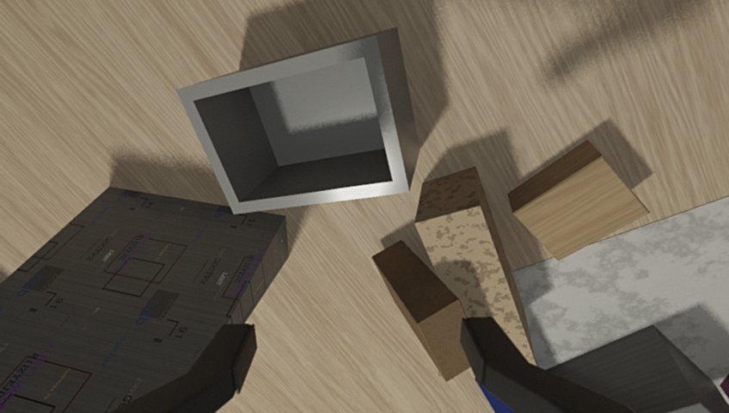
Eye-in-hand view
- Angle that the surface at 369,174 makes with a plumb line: 0 deg
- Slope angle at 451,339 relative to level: 31 deg
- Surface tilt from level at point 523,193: 90 deg
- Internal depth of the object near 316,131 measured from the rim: 5.0 cm
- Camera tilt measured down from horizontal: 58 deg
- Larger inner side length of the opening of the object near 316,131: 8.5 cm
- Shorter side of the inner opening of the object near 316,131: 5.5 cm
